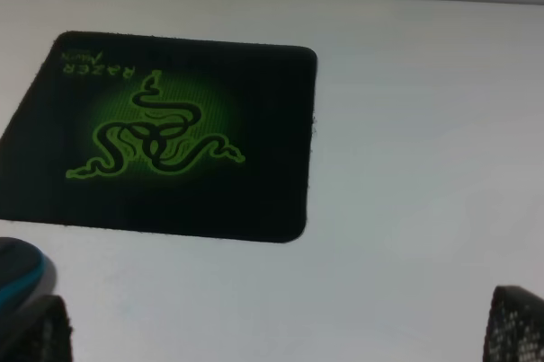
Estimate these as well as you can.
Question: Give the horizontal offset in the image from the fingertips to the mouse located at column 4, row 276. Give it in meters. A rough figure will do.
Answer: 0.17 meters to the left or so.

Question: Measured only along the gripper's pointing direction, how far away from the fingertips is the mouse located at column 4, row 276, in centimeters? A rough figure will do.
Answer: Around 23 centimeters forward.

